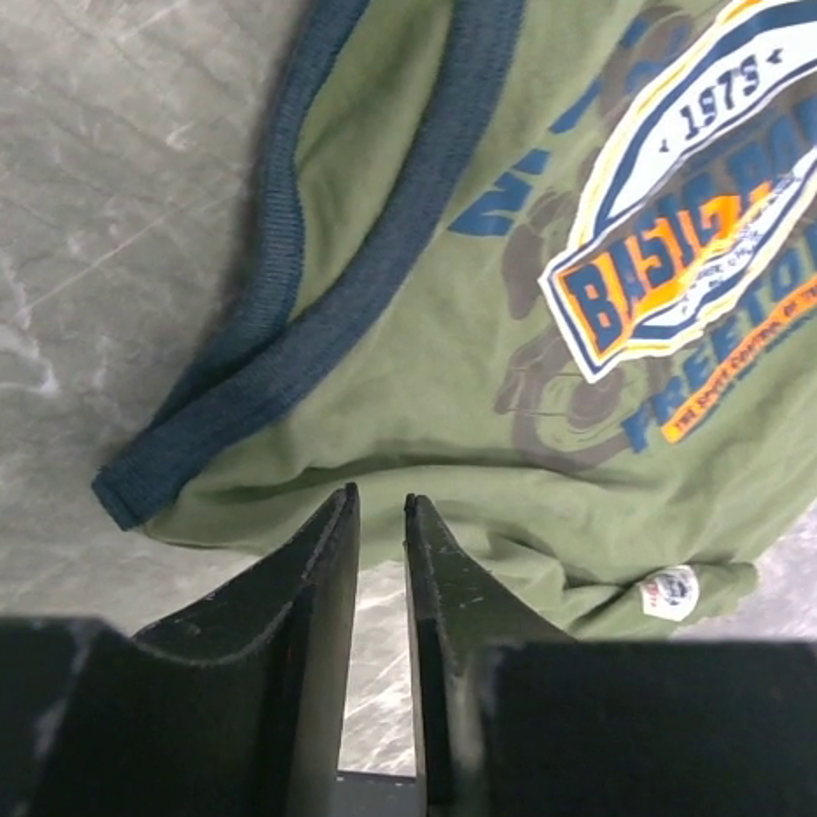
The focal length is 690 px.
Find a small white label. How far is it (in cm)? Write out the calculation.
Position in the image: (669, 590)
Opposite edges: (667, 569), (674, 619)
Apparent span = √((674 - 667)² + (619 - 569)²) = 50 px
Actual span ≈ 3.0 cm
Distance from the camera = focal length · actual span / apparent span = 690 · 3.0 / 50 = 41.4 cm
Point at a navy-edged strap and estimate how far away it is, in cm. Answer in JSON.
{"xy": [140, 481], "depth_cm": 18.3}
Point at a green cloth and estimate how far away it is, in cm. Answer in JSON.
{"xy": [464, 403], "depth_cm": 25.1}
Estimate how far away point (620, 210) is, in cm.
24.1
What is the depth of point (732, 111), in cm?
24.0
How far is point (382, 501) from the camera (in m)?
0.23
